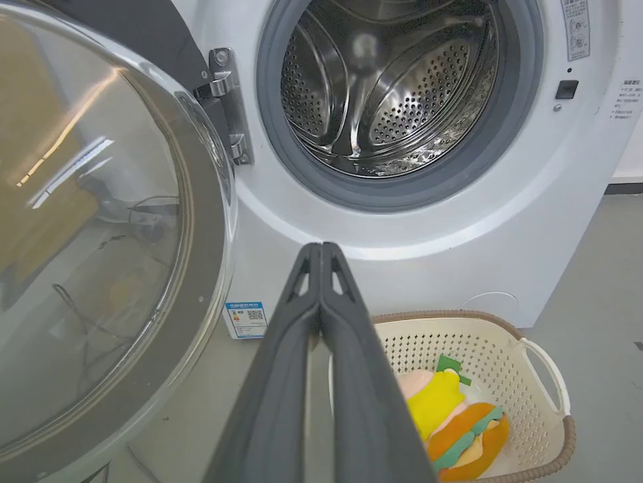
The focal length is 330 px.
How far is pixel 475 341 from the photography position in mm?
549

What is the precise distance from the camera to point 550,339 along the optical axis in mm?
649

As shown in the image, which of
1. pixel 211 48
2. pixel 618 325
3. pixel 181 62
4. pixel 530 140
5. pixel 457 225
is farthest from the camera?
pixel 618 325

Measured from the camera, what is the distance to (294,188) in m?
0.469

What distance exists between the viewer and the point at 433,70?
66.7 centimetres

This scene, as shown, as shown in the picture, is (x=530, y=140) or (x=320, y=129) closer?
(x=530, y=140)

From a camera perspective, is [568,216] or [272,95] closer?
[272,95]

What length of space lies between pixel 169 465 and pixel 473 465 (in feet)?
1.517

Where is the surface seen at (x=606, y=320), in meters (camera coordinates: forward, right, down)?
(0.670, 0.605, 0.168)

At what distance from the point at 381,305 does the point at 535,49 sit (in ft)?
1.417

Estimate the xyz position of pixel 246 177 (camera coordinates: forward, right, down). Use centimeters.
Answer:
(45.6, -10.6, -8.9)

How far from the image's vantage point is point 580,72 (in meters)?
0.362

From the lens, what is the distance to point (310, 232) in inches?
20.20

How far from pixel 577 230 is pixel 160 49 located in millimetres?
586

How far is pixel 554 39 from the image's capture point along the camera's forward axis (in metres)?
0.343

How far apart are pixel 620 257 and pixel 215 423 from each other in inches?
40.22

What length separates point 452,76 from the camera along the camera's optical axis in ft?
2.156

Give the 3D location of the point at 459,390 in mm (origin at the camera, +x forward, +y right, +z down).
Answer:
(550, 231, 252)

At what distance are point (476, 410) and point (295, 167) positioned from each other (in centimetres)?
44.1

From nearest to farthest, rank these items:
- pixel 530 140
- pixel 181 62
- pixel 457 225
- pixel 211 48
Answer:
pixel 181 62
pixel 211 48
pixel 530 140
pixel 457 225

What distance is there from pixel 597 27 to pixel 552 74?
6.0cm

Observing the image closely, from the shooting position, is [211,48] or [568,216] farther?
[568,216]

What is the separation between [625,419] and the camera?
520 mm
